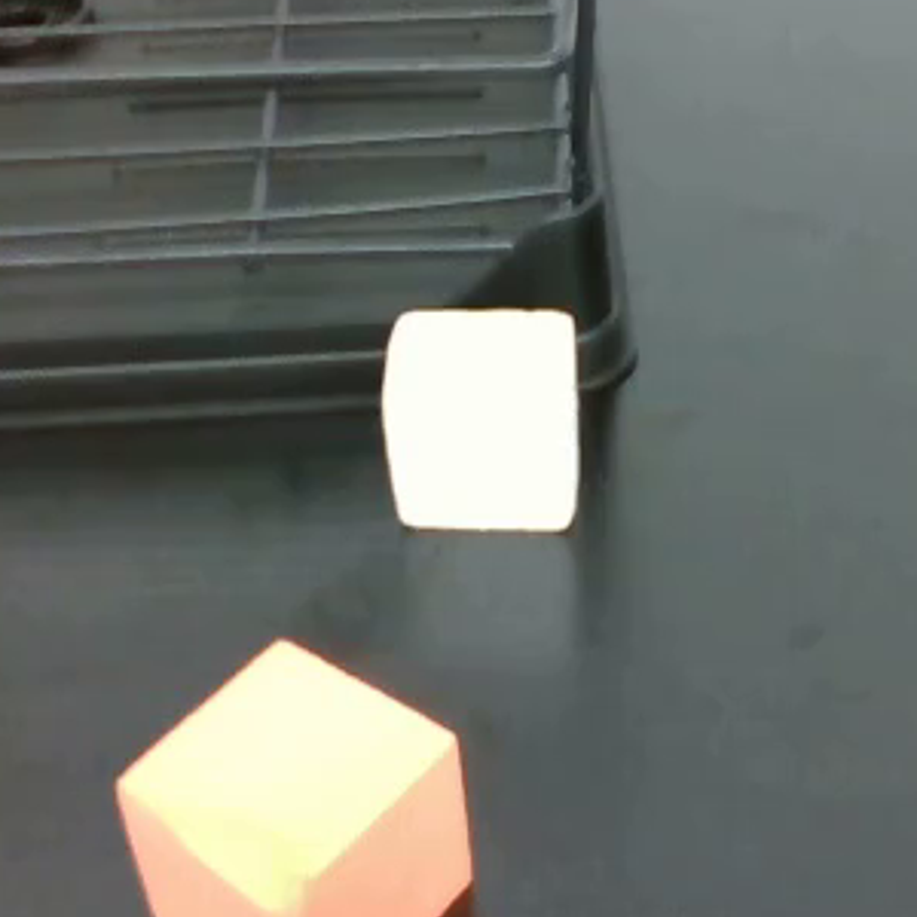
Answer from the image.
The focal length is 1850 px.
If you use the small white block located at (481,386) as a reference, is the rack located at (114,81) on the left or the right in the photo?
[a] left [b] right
[a] left
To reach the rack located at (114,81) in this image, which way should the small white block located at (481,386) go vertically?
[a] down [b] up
[b] up
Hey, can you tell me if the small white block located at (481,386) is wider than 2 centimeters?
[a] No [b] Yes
[b] Yes
